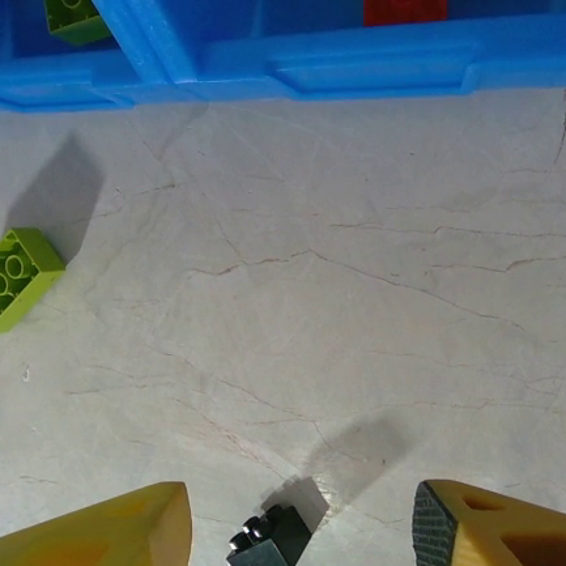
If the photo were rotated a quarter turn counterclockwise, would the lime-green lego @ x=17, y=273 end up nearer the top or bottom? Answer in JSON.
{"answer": "bottom"}
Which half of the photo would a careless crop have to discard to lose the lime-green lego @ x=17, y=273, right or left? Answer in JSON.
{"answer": "left"}
